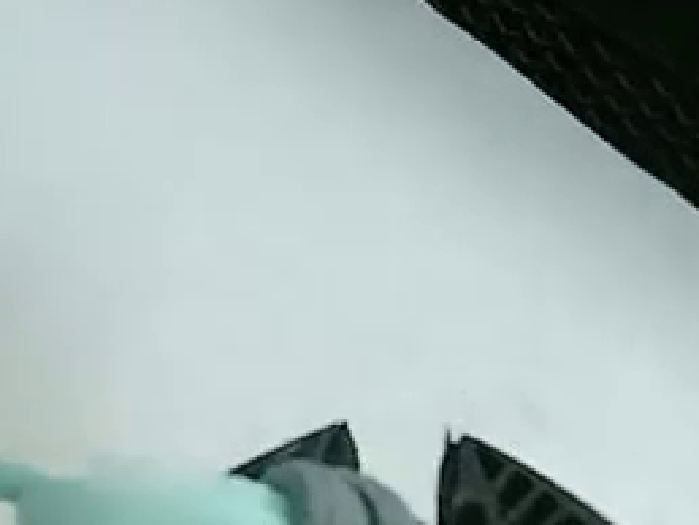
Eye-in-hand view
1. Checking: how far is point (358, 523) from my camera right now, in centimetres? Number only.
11
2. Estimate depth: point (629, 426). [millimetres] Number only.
361
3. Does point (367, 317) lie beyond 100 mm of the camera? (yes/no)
yes
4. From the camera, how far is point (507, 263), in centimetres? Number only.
38
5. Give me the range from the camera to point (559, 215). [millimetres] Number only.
394
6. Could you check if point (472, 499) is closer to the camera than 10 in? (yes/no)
yes
